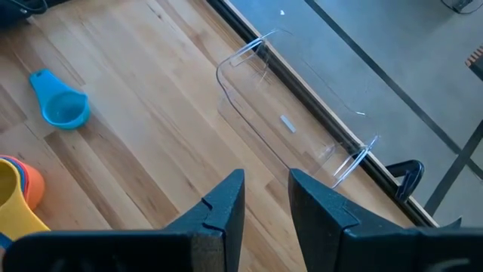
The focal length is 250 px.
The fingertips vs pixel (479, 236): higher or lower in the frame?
higher
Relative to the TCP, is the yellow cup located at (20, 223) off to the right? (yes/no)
no
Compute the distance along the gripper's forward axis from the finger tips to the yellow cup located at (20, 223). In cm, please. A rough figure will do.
14 centimetres
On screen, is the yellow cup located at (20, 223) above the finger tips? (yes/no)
no
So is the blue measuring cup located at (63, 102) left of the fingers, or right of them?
left
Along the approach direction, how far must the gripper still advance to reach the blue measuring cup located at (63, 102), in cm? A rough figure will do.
29 centimetres
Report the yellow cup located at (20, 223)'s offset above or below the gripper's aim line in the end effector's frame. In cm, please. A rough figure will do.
15 centimetres down
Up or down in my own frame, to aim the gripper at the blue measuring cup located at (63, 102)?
down
